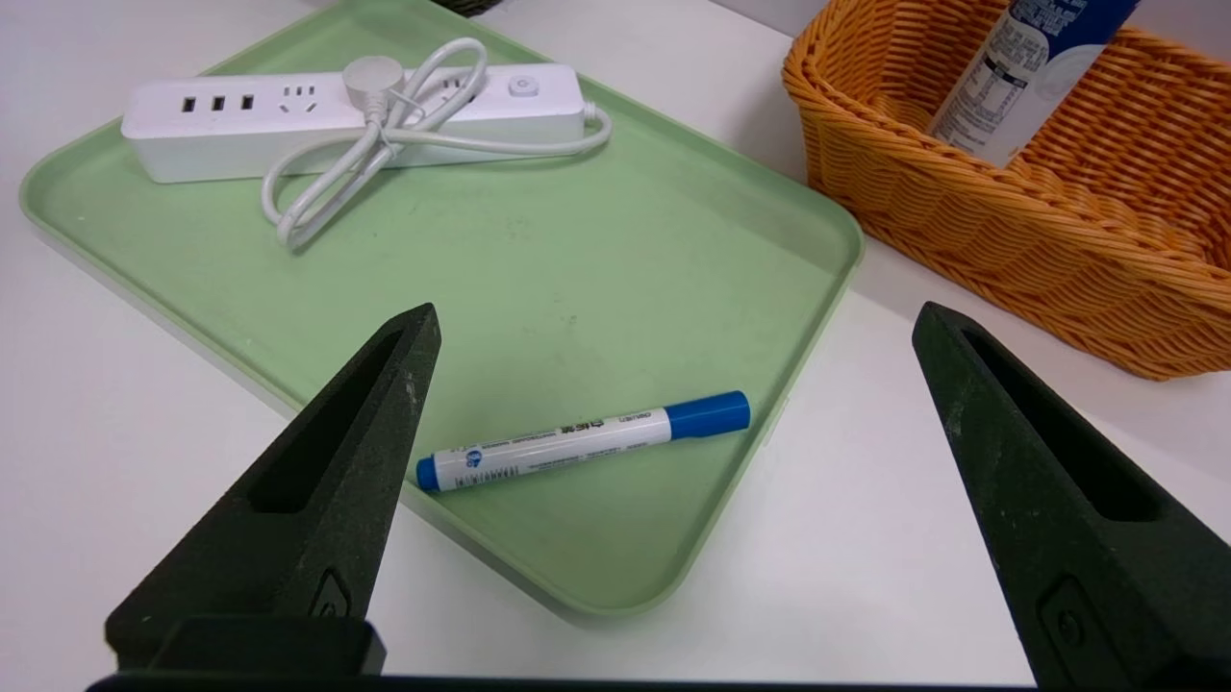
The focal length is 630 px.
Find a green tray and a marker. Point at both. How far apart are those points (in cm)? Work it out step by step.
Green tray: at (630, 270), depth ≈ 33.4 cm
Marker: at (464, 467), depth ≈ 25.2 cm
Difference across the image ≈ 11.3 cm
Depth difference = 33.4 − 25.2 = 8.2 cm
Total distance = √(difference across the image² + depth difference²) = √(11.3² + 8.2²) = 14.0 cm
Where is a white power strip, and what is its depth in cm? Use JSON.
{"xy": [212, 128], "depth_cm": 31.6}
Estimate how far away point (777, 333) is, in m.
0.322
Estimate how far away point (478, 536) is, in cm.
24.6
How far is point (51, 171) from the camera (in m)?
0.323
